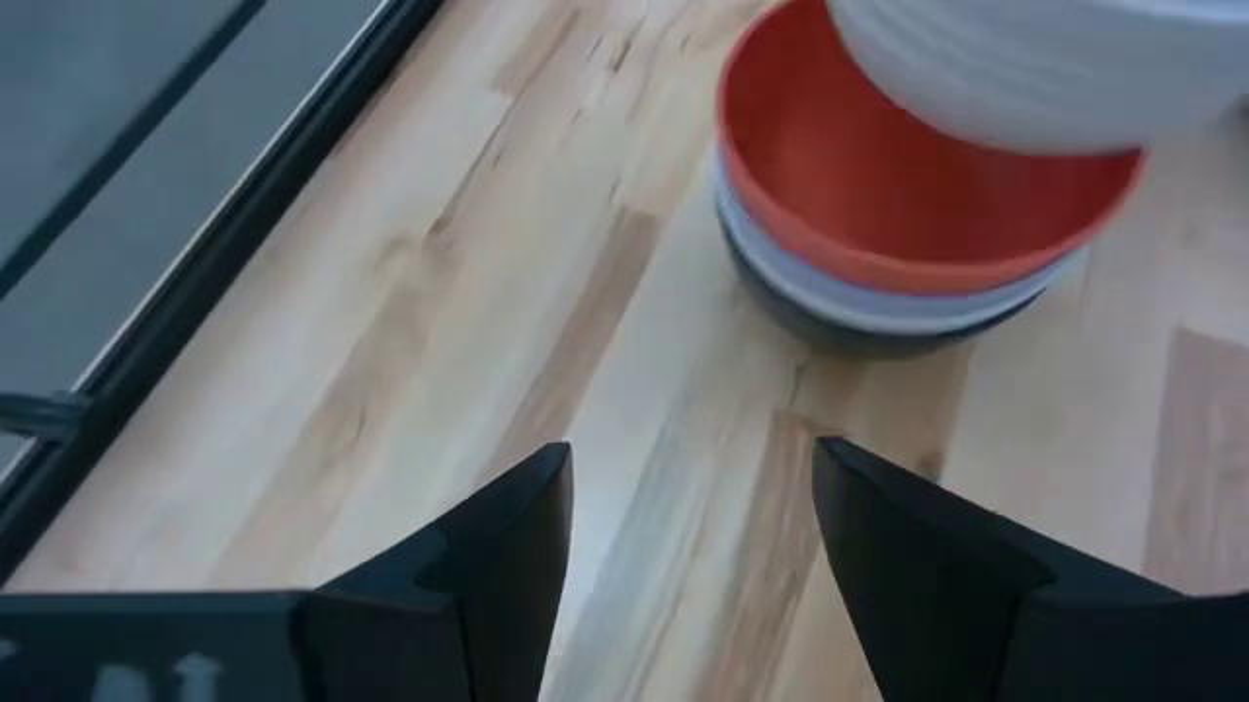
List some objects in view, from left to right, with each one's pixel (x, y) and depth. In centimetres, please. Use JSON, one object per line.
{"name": "white bowl", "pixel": [832, 299], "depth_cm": 24.5}
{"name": "red bowl", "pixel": [847, 182], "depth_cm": 30.6}

